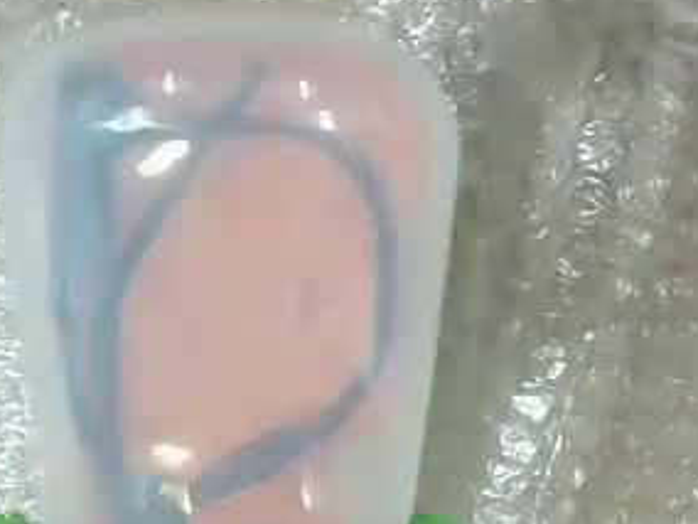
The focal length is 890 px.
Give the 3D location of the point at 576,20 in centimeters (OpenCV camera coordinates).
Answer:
(3.8, -4.0, 14.1)

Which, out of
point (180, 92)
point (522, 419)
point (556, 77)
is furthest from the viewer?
point (522, 419)

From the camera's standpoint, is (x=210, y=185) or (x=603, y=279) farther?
(x=603, y=279)

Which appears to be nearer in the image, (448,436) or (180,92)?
(180,92)

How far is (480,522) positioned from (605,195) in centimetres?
7.5

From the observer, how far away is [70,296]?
0.129 metres

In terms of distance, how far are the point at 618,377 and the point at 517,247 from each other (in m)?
0.032

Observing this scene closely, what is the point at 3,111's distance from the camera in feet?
0.479

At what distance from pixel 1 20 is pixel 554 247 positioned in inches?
4.08

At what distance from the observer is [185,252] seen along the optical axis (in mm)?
127

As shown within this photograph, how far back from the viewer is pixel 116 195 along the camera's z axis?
125mm

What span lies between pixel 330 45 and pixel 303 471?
0.065m

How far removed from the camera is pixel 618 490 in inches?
6.69

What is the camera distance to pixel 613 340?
0.159m

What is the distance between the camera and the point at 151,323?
12.9 centimetres

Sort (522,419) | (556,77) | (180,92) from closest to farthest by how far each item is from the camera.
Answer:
(180,92) < (556,77) < (522,419)

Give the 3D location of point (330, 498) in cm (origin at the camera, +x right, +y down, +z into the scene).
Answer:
(-0.3, 3.7, 13.7)

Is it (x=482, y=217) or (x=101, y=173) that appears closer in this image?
(x=101, y=173)

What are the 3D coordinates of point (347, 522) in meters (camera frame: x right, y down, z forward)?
(0.000, 0.042, 0.138)

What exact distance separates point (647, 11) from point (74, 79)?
3.59 inches

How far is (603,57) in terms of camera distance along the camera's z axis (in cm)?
14.2

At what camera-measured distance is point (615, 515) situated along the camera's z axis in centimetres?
17.2

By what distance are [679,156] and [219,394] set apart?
0.280ft
